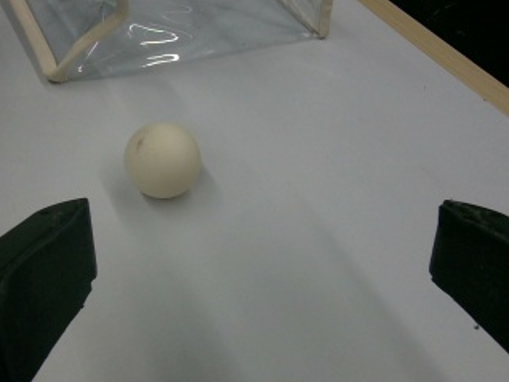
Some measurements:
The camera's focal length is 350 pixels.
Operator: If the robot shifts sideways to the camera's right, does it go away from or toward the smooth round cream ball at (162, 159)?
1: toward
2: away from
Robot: 2
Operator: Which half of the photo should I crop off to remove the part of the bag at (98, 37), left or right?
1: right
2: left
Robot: 2
